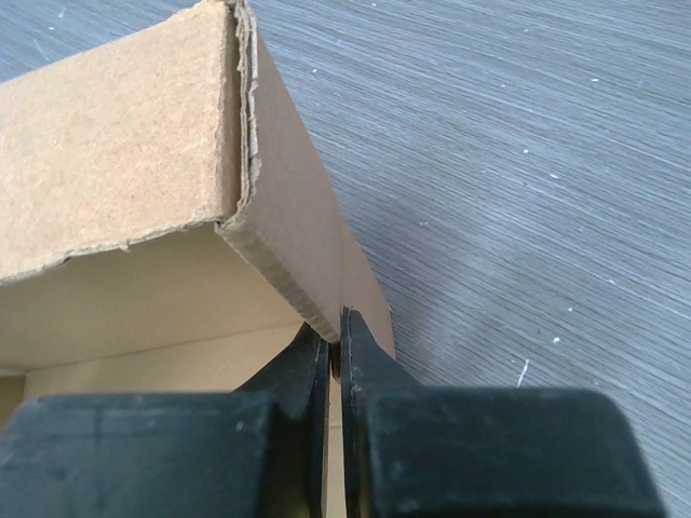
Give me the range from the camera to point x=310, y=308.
around 4.0 inches
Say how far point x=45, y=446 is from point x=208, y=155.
around 2.2 inches
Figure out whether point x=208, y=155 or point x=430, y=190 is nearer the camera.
point x=208, y=155
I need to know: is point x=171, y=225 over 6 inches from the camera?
no
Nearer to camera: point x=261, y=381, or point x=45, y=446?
point x=45, y=446
